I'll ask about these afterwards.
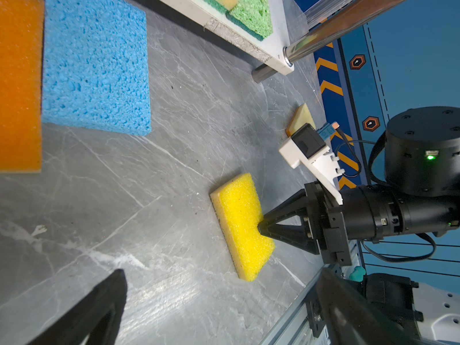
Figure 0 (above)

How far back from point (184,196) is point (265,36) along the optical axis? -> 3.7 centimetres
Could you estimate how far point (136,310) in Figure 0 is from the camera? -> 16.5 centimetres
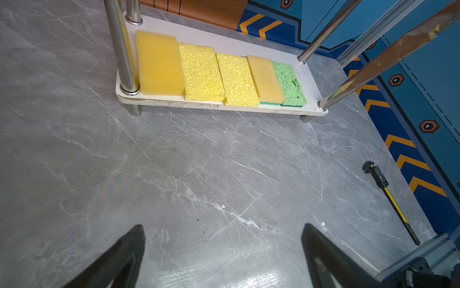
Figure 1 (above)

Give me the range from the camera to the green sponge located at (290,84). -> 39.5 centimetres
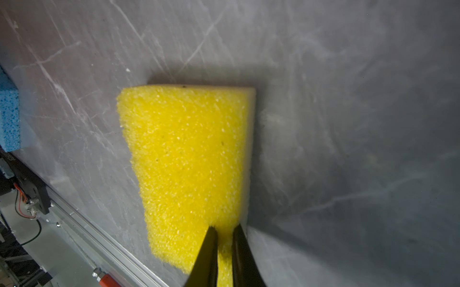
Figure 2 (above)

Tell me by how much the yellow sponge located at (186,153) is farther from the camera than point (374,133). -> 2.6 centimetres
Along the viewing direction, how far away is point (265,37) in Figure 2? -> 6.5 centimetres
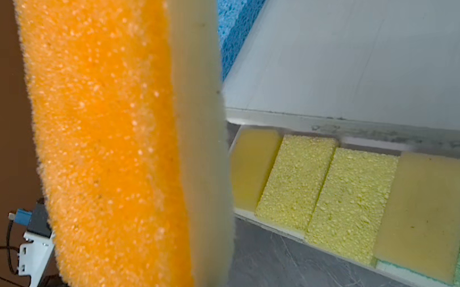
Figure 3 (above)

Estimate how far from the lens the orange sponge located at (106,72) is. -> 8.3 centimetres
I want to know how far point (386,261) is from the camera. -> 42.8 centimetres
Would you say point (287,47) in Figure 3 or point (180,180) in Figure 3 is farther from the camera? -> point (287,47) in Figure 3
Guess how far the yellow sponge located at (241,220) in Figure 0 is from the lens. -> 25.2 centimetres
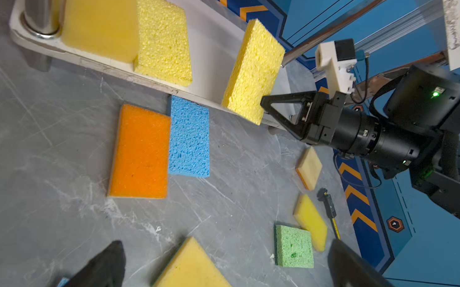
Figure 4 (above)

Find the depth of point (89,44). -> 21.1 centimetres
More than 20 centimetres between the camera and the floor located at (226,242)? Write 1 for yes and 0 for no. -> 1
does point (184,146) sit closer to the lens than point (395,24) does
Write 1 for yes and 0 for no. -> 1
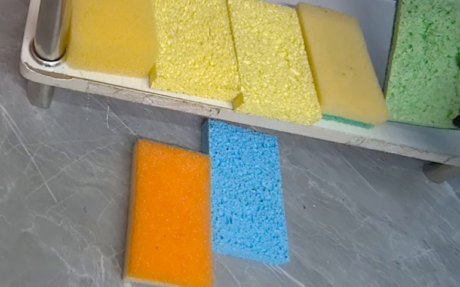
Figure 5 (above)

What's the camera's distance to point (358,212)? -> 47.3 centimetres
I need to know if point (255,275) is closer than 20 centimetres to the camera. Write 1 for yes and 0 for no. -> 0
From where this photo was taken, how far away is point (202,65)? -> 34.4 centimetres
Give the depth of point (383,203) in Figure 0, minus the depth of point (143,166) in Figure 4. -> -5.4 centimetres
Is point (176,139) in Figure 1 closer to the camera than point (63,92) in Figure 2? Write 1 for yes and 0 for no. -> 0
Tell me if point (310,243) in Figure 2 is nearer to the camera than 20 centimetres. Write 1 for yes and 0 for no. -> 1
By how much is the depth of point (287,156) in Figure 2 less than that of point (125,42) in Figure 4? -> 15.0 centimetres
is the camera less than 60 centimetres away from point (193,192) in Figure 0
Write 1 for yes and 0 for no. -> 1
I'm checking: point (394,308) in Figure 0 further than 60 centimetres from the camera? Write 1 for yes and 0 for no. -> 0
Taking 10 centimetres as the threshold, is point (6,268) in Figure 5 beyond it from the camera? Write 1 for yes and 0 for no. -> 1
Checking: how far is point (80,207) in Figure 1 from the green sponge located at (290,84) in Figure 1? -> 46.0 centimetres
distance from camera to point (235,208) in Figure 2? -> 8.5 centimetres
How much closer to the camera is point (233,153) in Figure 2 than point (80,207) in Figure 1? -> 15.6 centimetres
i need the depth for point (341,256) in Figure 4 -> 8.9 centimetres
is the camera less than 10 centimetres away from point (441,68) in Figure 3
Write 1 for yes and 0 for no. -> 0
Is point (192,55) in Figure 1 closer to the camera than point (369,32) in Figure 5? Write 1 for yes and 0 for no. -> 1
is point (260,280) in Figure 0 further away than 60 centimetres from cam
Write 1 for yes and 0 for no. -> 0
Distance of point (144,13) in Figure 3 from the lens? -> 7.0 centimetres
